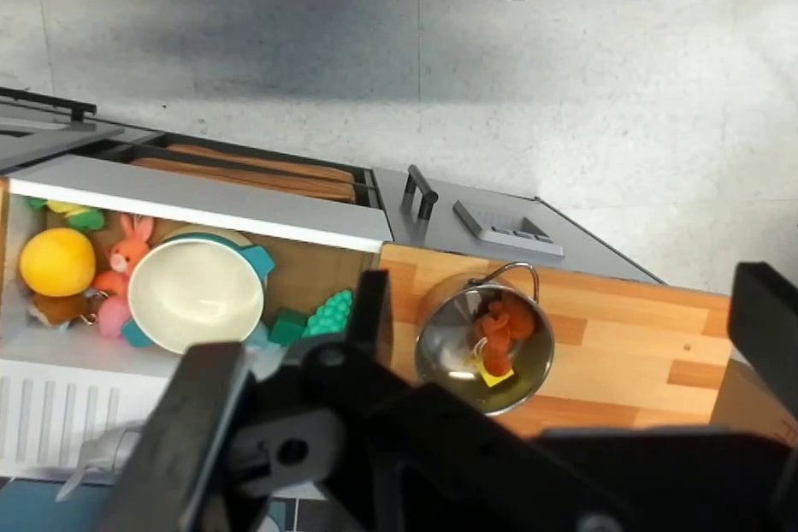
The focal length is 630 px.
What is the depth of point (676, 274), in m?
1.300
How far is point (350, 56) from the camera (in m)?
1.100
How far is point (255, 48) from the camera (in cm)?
107.2
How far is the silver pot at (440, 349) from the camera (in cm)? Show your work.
Actual span: about 12.5 cm
Opposite edges: (460, 289), (515, 407)
Span in the image = sqrt((515 - 460)^2 + (407 - 289)^2) = 130 px
Depth = focal length * actual span / span in the image = 630 * 12.5 / 130 = 60.6 cm
